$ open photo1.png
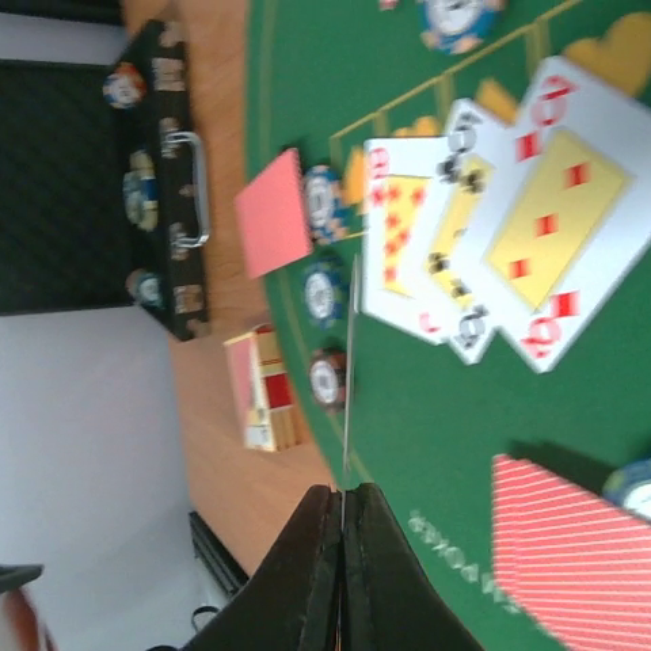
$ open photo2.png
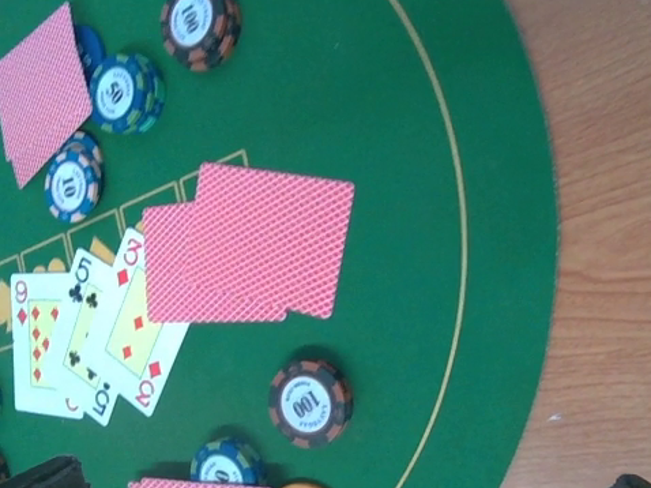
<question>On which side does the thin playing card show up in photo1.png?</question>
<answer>Right</answer>
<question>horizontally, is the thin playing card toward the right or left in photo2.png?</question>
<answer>Left</answer>
